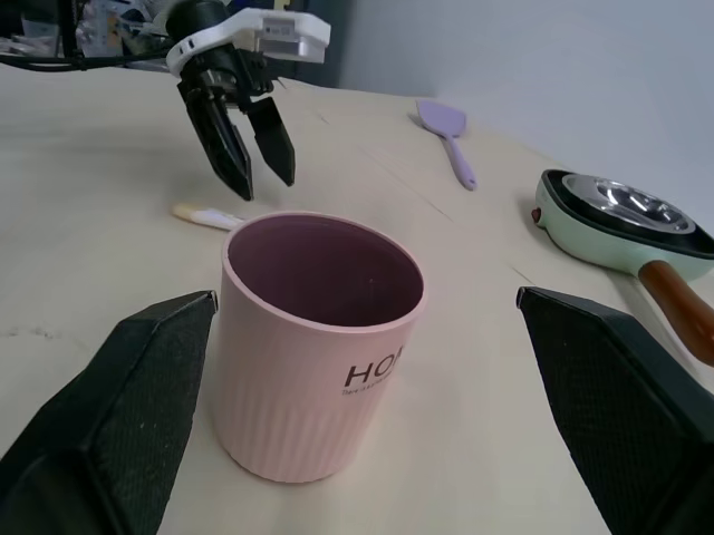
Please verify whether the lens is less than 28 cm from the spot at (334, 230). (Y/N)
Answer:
Y
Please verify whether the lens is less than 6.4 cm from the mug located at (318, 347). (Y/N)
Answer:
N
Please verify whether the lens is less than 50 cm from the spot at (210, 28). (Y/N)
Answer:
Y
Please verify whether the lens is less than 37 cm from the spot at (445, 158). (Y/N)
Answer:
N
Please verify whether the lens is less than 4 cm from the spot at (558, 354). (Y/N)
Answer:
N
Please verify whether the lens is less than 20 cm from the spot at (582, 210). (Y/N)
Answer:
N
